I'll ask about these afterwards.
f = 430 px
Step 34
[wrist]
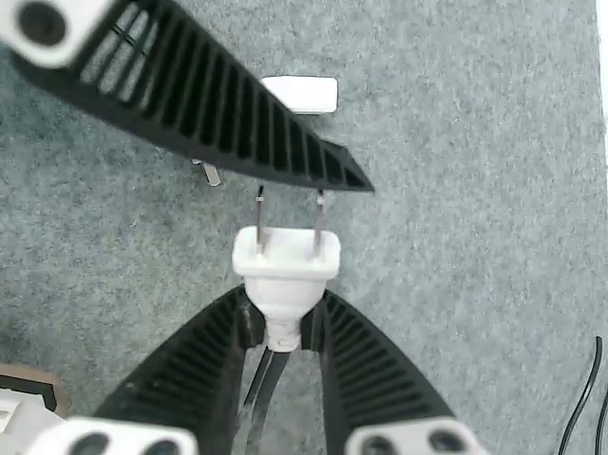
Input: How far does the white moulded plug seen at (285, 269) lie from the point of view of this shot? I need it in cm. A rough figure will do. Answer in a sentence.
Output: The camera is separated from the white moulded plug seen at (285, 269) by 10 cm.
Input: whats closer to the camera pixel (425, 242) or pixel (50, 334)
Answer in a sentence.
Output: Looking at pixel (425, 242) and pixel (50, 334), what sits nearer the lens is pixel (50, 334).
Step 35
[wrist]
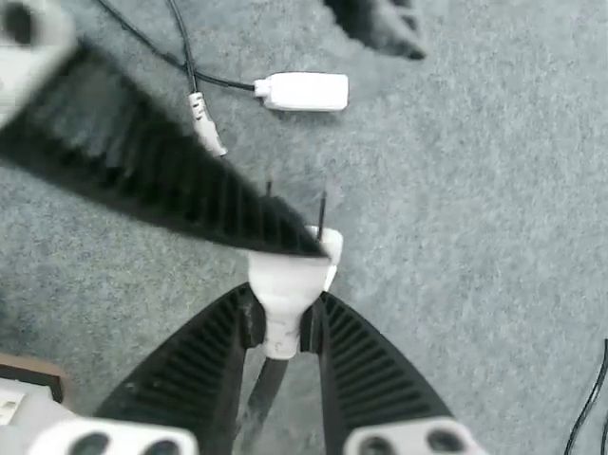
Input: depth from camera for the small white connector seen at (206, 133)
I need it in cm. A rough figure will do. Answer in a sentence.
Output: By my estimate, the small white connector seen at (206, 133) is 26 cm from the camera.
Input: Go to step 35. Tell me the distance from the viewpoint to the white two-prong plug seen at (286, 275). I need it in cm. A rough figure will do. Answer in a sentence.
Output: The depth of the white two-prong plug seen at (286, 275) is 11 cm.
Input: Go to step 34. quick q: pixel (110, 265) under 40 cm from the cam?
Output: Yes
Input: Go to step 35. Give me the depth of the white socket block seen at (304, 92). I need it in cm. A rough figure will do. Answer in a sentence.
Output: By my estimate, the white socket block seen at (304, 92) is 26 cm from the camera.
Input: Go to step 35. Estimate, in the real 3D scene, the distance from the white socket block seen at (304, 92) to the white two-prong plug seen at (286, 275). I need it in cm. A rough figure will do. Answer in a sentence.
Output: Taking depth into account, the white socket block seen at (304, 92) and the white two-prong plug seen at (286, 275) are 18 cm apart.
